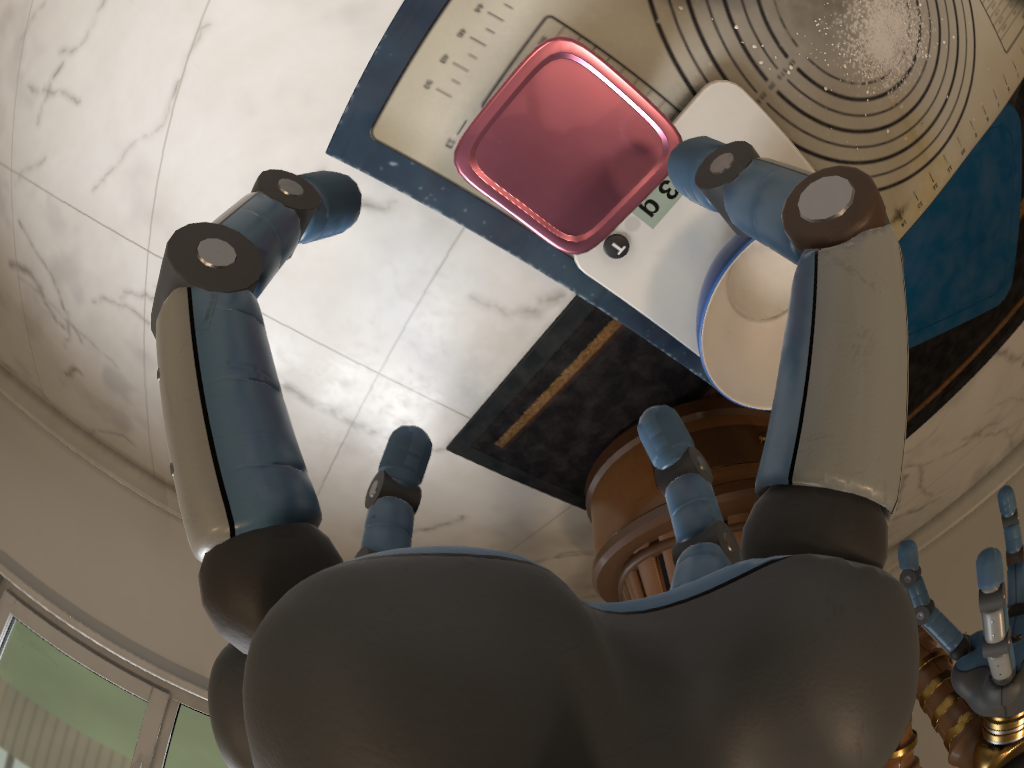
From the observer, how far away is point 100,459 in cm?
117.1

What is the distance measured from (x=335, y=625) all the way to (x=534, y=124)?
0.178 m

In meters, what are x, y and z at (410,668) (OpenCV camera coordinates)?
(-0.007, 0.020, 0.026)

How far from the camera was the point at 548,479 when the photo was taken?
112.7 cm

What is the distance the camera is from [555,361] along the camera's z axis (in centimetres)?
88.9

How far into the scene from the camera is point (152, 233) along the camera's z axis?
711 millimetres

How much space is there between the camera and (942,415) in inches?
37.22

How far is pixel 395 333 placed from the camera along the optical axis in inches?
34.13

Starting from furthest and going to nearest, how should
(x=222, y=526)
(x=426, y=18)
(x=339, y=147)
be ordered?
(x=339, y=147)
(x=426, y=18)
(x=222, y=526)

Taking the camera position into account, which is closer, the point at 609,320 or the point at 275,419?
the point at 275,419

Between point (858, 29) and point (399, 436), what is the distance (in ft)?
1.321

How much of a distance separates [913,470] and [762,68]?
5.342 ft

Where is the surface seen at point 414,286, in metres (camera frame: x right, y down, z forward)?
(-0.180, -0.180, 0.799)

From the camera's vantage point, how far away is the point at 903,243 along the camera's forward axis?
1.235ft

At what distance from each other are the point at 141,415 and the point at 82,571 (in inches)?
24.32

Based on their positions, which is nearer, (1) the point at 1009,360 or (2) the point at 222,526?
(2) the point at 222,526

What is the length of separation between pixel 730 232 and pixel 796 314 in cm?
25.3

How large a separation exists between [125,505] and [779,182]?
189.1 cm

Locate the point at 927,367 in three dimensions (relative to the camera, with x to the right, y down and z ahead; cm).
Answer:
(111.5, -4.4, 83.4)

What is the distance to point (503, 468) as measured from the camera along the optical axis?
110.6cm

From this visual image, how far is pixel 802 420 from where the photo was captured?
53 millimetres

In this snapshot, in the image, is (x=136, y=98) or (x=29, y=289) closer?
(x=136, y=98)

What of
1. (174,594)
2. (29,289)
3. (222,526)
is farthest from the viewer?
(174,594)
